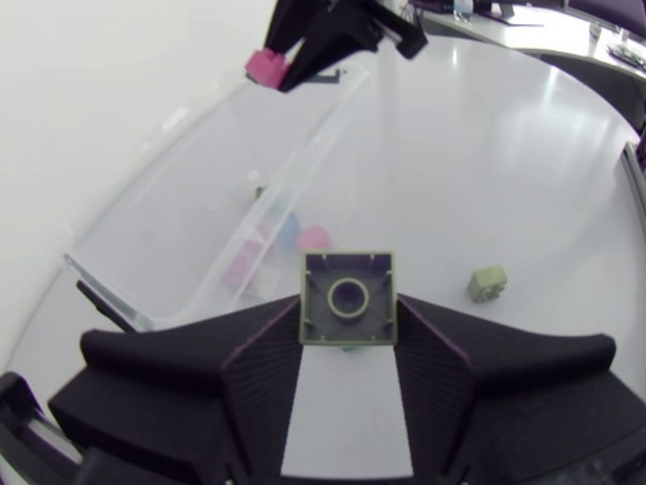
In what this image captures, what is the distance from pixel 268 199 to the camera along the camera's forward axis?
0.161m

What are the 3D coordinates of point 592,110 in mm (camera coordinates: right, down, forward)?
(622, -296, 455)

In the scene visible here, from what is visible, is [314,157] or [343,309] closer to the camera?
[343,309]

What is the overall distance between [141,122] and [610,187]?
2.818 feet

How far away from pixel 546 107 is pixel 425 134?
31.6 centimetres

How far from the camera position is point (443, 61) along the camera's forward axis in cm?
65.0

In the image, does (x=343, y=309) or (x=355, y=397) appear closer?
(x=343, y=309)

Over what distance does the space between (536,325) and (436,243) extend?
14.8 cm

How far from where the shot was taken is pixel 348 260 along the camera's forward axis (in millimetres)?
97

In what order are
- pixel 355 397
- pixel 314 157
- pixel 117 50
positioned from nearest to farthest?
pixel 314 157
pixel 355 397
pixel 117 50

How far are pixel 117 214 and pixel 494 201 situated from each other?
0.433 metres

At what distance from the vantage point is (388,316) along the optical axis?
3.63 inches

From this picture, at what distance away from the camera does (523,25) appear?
912 mm

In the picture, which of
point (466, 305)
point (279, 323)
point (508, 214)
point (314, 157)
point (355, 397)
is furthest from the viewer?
point (508, 214)

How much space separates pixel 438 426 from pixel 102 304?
0.615 feet

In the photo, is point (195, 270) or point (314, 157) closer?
point (314, 157)

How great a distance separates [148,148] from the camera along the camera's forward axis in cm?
25.2

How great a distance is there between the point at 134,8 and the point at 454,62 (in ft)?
2.473

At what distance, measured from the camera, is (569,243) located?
0.958 feet

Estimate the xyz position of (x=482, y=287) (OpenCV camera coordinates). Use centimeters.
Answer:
(14.9, 4.5, 25.9)

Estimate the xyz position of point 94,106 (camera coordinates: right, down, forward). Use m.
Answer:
(-0.417, -0.229, 0.395)

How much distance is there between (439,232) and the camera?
0.340 meters

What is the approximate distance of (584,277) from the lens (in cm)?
26.1
